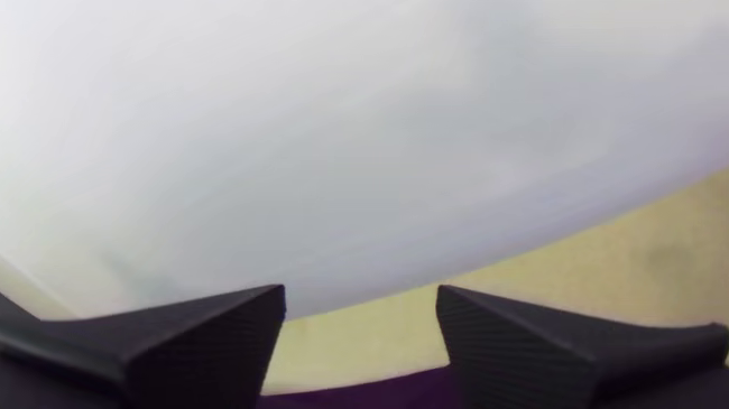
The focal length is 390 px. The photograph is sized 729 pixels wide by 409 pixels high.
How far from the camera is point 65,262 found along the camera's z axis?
608mm

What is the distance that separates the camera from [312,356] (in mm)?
302

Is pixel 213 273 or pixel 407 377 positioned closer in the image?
pixel 407 377

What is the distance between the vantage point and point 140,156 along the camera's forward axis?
14.63 inches

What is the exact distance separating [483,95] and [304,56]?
147 mm

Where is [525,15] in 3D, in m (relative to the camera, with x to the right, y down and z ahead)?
(0.118, -0.138, 0.240)

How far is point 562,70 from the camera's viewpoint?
0.267 metres

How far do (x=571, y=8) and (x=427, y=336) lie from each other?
0.863 ft

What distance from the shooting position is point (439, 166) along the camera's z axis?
0.353 m

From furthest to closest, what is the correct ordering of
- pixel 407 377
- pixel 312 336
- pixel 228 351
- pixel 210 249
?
pixel 210 249
pixel 312 336
pixel 407 377
pixel 228 351

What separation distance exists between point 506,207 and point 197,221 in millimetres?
359

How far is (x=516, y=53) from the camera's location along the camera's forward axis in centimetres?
26.4

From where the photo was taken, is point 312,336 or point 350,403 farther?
point 312,336

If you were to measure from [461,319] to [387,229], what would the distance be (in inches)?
13.06

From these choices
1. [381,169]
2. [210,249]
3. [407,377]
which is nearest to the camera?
[407,377]

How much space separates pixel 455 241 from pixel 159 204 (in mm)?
358

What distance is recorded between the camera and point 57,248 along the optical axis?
56.8cm

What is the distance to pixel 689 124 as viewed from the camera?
10.87 inches

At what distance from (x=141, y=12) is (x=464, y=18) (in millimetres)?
259

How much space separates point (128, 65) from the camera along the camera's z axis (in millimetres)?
289

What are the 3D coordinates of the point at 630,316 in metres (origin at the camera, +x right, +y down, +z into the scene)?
(0.154, 0.066, 0.178)

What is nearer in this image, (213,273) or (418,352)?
(418,352)

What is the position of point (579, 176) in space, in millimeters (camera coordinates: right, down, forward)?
(214, -27, 341)
